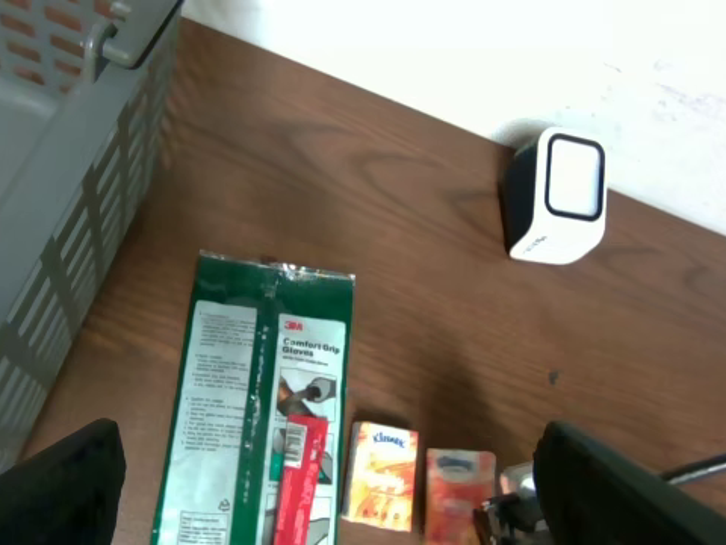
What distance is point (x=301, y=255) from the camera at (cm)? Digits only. 45.6
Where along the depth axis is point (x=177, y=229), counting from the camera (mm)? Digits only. 422
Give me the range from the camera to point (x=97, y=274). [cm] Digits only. 32.1
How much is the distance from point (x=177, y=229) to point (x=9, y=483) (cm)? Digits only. 38.2
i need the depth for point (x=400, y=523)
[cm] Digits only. 37.5
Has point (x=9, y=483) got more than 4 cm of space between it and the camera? Yes.
